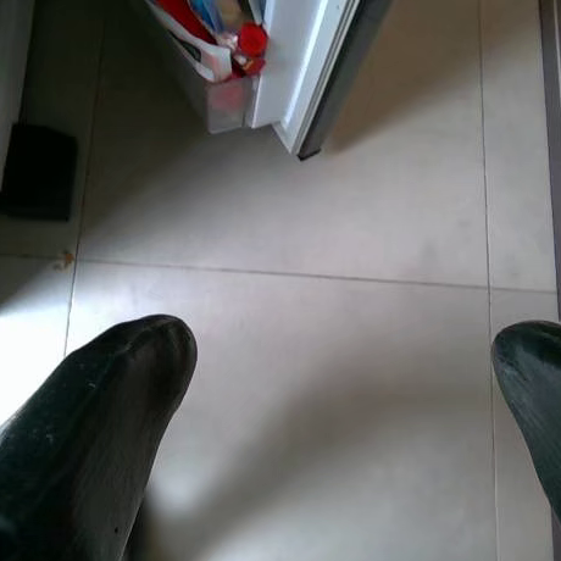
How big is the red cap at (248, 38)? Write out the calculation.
Physical span ≈ 2.7 cm
Edges: (238, 35), (266, 44)
Span in the image = √((266 - 238)² + (44 - 35)²) = 29 px
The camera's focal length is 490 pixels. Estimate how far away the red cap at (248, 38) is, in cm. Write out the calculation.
Distance = focal length · physical span / span in the image = 490 · 2.7 / 29 = 45.6 cm
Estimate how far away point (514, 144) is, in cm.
79.3
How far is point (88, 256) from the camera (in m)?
0.623
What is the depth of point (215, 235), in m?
0.657
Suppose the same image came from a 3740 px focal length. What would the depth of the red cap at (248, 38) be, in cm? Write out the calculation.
Distance = focal length · physical span / span in the image = 3740 · 2.7 / 29 = 348.2 cm
